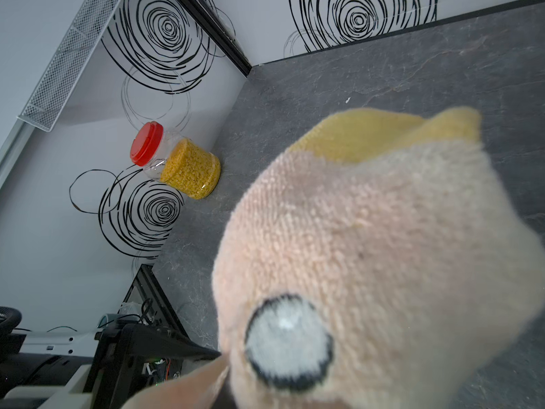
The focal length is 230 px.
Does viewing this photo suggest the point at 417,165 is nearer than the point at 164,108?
Yes

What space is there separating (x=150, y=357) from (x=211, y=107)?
0.735 m

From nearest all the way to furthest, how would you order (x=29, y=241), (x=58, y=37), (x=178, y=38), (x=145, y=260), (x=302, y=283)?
1. (x=302, y=283)
2. (x=58, y=37)
3. (x=29, y=241)
4. (x=178, y=38)
5. (x=145, y=260)

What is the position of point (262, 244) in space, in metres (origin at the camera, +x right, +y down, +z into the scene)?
(-0.003, 0.010, 0.065)

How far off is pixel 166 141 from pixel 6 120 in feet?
1.076

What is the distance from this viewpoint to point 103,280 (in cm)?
70.0

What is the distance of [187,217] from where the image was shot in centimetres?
69.4

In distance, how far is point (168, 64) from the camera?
0.675 metres

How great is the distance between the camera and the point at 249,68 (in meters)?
0.809

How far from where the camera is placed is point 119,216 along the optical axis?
0.687 meters

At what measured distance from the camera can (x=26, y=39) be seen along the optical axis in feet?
1.590

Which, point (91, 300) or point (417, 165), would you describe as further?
point (91, 300)

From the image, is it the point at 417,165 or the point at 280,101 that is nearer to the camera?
the point at 417,165

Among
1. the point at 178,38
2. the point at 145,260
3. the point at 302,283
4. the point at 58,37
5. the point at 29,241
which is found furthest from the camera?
the point at 145,260

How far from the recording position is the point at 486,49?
32.7 centimetres

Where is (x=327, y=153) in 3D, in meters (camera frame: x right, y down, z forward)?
(0.017, -0.015, 0.070)

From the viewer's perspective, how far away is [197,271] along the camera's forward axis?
574 millimetres

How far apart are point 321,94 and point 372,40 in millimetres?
142

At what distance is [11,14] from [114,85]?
0.635 feet

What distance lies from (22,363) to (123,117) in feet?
1.926

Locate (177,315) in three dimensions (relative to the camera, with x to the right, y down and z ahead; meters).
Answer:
(-0.231, 0.251, 0.560)

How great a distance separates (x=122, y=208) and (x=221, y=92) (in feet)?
1.556

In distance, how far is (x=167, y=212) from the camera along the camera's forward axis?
77.6 cm
